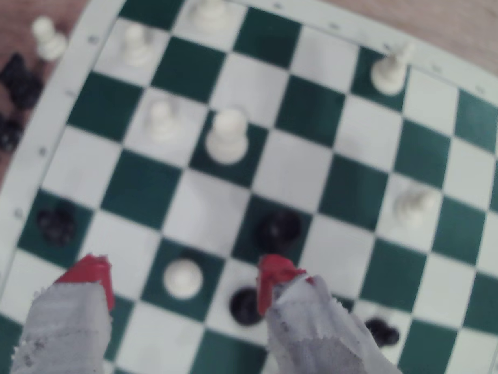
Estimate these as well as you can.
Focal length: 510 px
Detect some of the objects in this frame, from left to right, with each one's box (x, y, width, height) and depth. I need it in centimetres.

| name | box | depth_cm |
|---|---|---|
| white chess piece | [32, 16, 36, 45] | 28.0 |
| black chess piece | [37, 209, 39, 38] | 24.7 |
| white chess piece | [121, 23, 32, 44] | 27.6 |
| white chess piece | [147, 100, 34, 42] | 26.4 |
| white chess piece | [163, 259, 40, 41] | 24.8 |
| white chess piece | [205, 109, 43, 56] | 25.1 |
| black chess piece | [229, 287, 33, 39] | 24.7 |
| black chess piece | [255, 209, 47, 46] | 24.6 |
| white chess piece | [371, 43, 43, 53] | 27.6 |
| white chess piece | [394, 189, 47, 39] | 25.6 |

